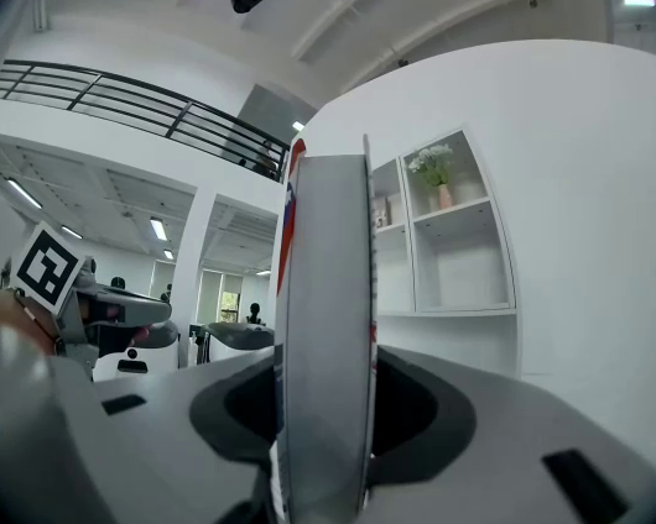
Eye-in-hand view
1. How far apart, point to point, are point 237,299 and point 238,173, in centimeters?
They're about 555.2cm apart.
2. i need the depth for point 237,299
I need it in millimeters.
It's 6373mm away.
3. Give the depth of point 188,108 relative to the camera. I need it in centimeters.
The depth is 165.4cm.
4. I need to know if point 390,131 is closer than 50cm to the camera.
No.
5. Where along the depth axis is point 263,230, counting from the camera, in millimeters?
Around 2866mm.
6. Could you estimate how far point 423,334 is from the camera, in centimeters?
About 72.1cm from the camera.
